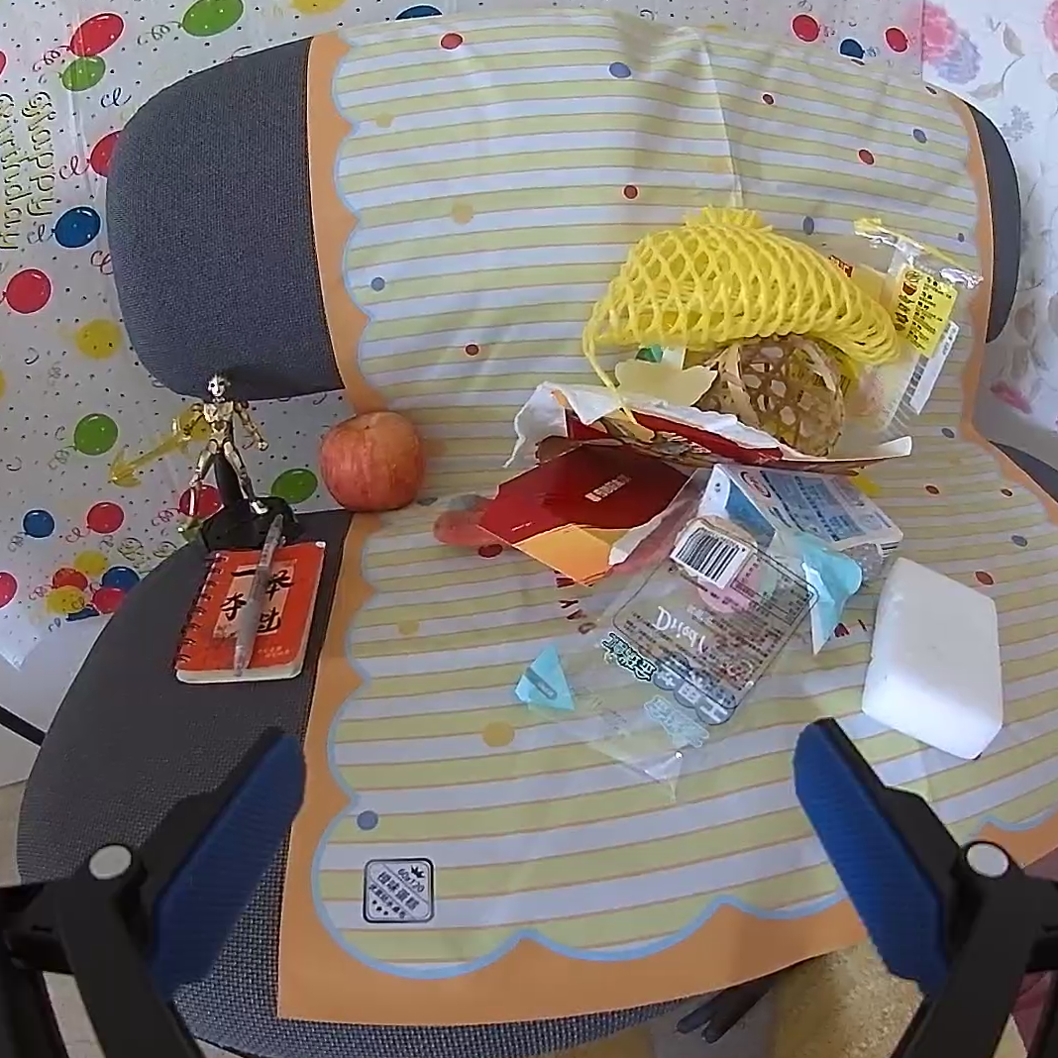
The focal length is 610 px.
[request] If an object sitting exactly at the photo's centre swapped places with the gold figurine at [224, 444], which way would the gold figurine at [224, 444] move, left or right?
[reply] right
[request] Suppose the image is cut down the middle and the two halves trade places. Would the pen at [254, 612] then sit in the right-hand half?
[reply] yes
